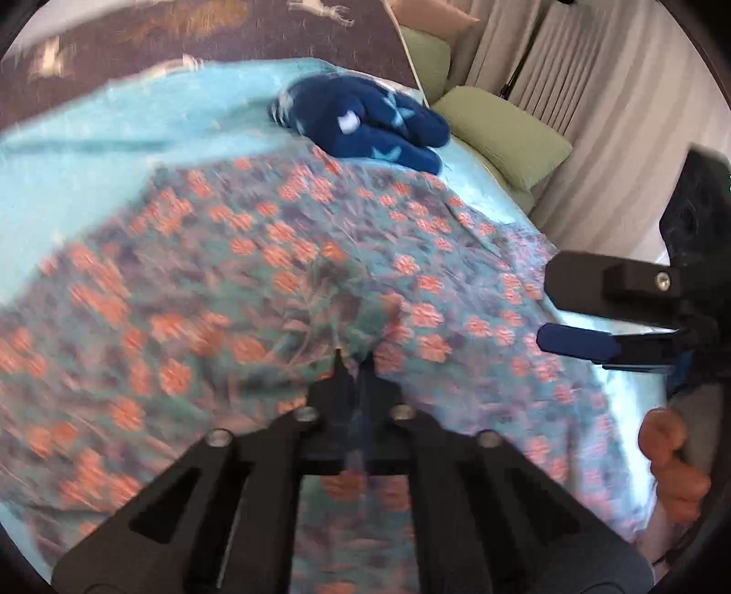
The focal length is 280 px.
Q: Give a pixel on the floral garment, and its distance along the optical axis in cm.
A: (283, 273), 17.2cm
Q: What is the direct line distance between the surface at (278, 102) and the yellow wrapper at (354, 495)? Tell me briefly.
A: There isn't a yellow wrapper in this view.
